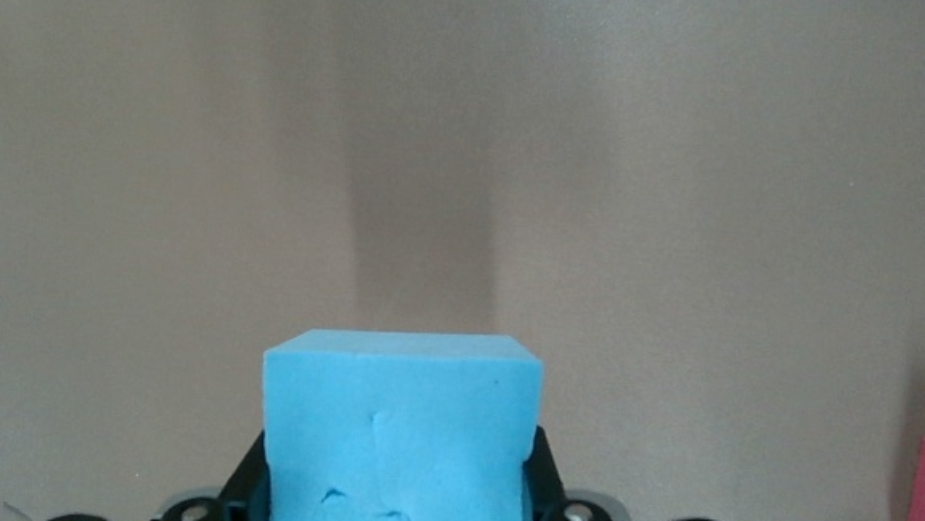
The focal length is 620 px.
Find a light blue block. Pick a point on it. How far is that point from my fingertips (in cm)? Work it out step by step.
Where the fingertips would meet: at (402, 478), depth ≈ 16.4 cm
Light blue block: at (399, 433), depth ≈ 13.5 cm
Forward = object depth − fingertip depth = 13.5 − 16.4 = -2.9 cm
Right of the fingertips ≈ 0.1 cm
Down from the fingertips ≈ -2.1 cm
Distance = √(forward² + right² + down²) = √((-2.9)² + 0.1² + (-2.1)²) = 3.6 cm
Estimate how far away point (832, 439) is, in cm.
25.2
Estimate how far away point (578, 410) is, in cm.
27.2
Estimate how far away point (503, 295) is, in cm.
27.6
